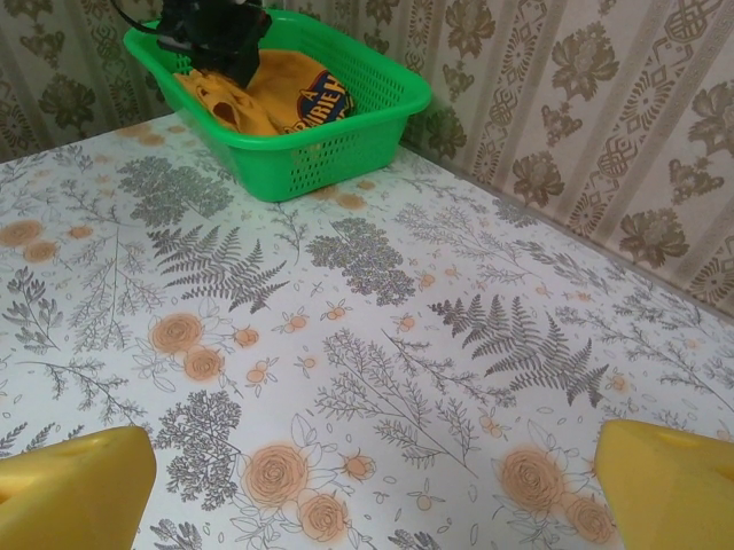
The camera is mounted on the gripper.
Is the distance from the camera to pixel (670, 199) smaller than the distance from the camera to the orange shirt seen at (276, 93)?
Yes.

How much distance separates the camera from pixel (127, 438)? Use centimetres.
8.5 cm.

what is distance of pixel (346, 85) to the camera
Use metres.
0.614 m.

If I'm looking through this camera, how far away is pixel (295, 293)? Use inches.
16.0 in.

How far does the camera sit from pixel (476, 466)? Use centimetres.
30.6 cm.

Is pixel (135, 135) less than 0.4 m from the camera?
No.

